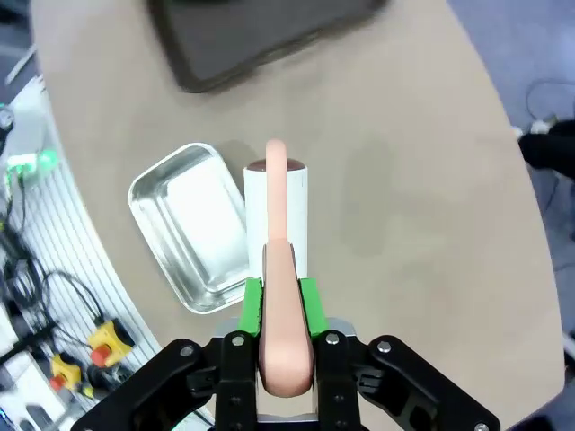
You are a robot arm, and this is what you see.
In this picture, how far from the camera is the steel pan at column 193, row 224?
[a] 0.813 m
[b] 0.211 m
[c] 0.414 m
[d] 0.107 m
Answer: c
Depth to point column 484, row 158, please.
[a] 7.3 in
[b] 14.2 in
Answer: b
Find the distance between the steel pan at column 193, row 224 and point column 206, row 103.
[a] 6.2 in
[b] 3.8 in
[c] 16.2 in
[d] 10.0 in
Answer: a
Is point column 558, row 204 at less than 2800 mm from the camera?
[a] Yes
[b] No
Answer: a
